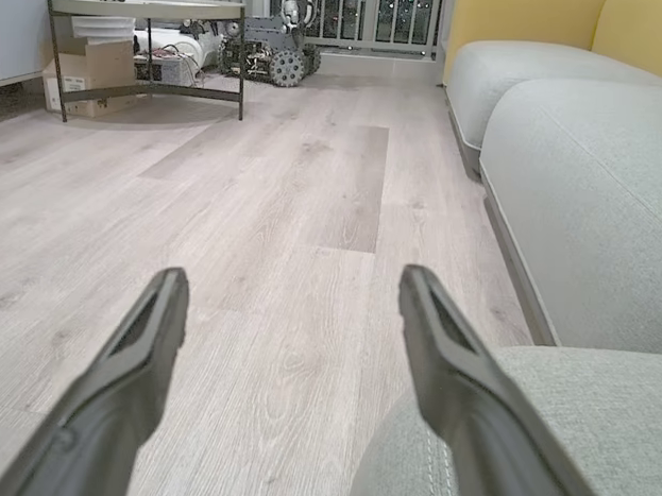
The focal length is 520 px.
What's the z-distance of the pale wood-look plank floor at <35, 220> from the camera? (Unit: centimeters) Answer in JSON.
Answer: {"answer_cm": 124.1}
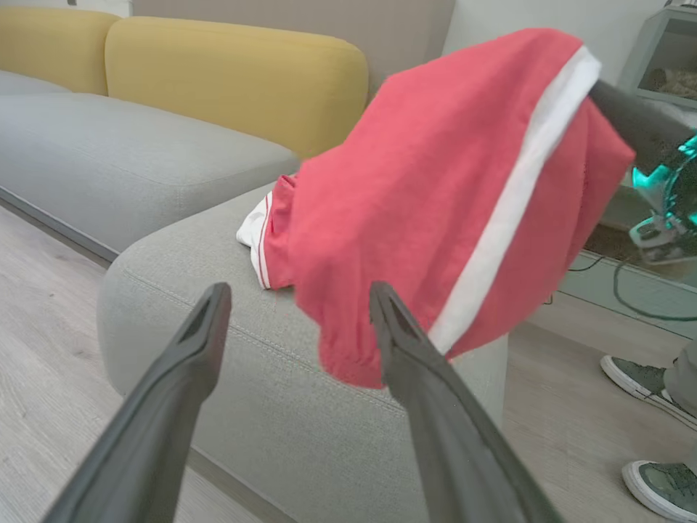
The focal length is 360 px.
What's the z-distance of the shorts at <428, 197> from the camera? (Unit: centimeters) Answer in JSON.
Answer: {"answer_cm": 16.9}
